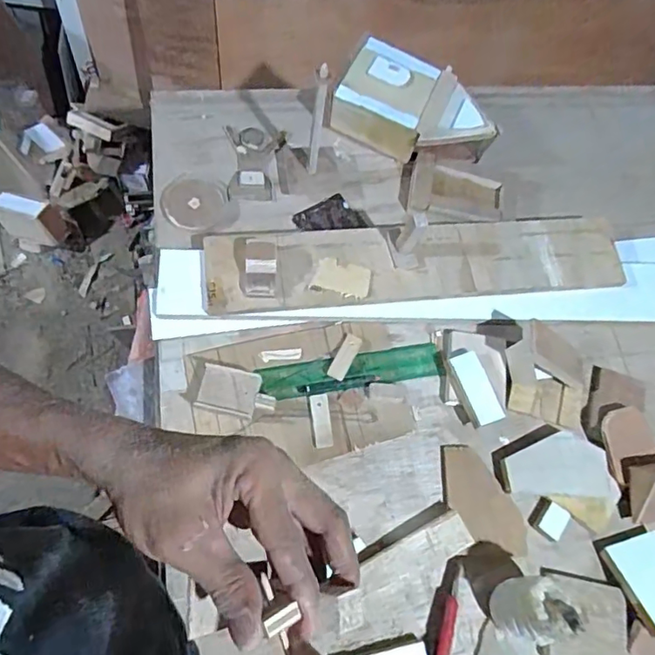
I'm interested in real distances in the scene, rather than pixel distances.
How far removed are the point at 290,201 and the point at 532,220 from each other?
36.9cm

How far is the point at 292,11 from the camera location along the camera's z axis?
3.883 feet

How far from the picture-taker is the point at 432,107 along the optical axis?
80.2cm

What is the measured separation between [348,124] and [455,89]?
16.7 cm

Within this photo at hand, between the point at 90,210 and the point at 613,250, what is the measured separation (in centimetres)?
131.3

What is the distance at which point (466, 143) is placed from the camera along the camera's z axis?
83.6 cm

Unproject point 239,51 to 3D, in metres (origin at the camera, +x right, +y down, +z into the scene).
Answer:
(-0.194, -0.606, 1.189)

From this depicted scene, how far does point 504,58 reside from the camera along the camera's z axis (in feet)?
4.63

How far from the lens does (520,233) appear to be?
79.7 centimetres

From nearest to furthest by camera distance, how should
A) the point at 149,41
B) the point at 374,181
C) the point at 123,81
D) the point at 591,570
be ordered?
1. the point at 591,570
2. the point at 374,181
3. the point at 149,41
4. the point at 123,81

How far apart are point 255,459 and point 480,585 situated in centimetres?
50.2

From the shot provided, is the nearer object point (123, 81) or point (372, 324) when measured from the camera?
point (372, 324)

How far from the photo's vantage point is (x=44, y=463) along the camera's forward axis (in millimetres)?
305

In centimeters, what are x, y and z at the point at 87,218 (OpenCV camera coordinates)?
(-67.2, -30.6, 151.5)

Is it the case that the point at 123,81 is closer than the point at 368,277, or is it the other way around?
the point at 368,277

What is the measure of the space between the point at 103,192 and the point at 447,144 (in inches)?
40.54

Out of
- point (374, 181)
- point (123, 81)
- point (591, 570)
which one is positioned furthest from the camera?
point (123, 81)

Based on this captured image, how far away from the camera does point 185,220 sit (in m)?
0.78

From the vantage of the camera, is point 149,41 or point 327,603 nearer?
point 327,603

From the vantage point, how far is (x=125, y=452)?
27.6 centimetres

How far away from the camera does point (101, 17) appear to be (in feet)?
4.00

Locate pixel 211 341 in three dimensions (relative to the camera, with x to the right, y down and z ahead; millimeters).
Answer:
(-157, 18, 731)

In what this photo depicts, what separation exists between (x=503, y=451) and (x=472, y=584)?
0.17 metres
